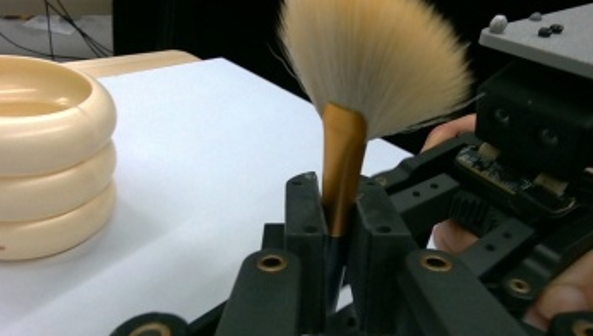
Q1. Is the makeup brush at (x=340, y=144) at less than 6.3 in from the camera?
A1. yes

